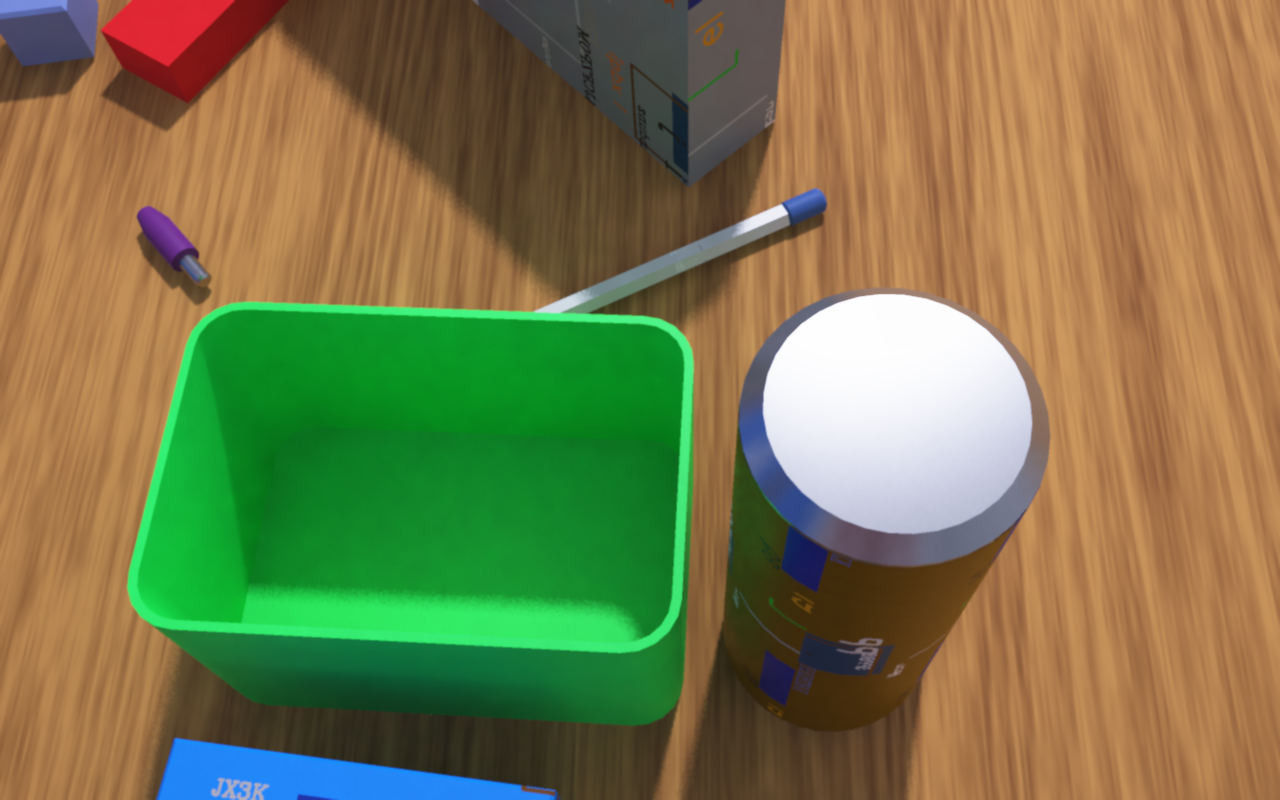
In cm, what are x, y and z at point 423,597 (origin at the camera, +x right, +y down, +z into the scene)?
(-5.8, 5.3, 34.1)

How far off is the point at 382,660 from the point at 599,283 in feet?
0.458

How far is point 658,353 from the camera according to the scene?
1.024 feet

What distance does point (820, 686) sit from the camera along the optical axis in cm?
28.3

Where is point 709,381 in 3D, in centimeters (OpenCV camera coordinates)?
(2.0, -0.5, 37.1)

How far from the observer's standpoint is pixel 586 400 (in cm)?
33.9

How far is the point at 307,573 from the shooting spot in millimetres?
346

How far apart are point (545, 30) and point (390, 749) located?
0.738 feet

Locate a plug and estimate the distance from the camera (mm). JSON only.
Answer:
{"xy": [173, 245], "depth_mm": 388}

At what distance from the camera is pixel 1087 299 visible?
1.241ft

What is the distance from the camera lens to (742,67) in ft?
1.222

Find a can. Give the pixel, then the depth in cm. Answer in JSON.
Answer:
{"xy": [871, 497], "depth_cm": 20.9}

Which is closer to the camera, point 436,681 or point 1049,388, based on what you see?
point 436,681

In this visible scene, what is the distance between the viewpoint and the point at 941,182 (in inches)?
15.70

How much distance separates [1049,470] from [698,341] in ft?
0.346

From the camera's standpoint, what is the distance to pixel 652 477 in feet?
1.163

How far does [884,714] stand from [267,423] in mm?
181

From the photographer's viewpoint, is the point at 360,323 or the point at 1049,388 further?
the point at 1049,388
